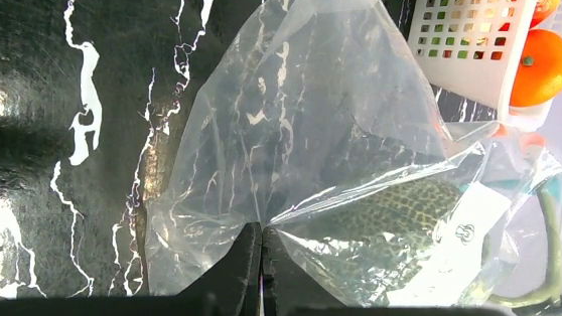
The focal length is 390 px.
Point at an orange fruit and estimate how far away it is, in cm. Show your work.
Pixel: (546, 64)
Endpoints: (536, 105), (555, 33)
Size in the image = sqrt((555 - 536)^2 + (105 - 33)^2) = 74 px
Real size ≈ 6.8 cm
Depth = focal length * real size / size in the image = 390 * 6.8 / 74 = 35.8 cm
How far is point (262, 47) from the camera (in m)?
0.223
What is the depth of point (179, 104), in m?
0.204
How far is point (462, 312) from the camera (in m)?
0.034
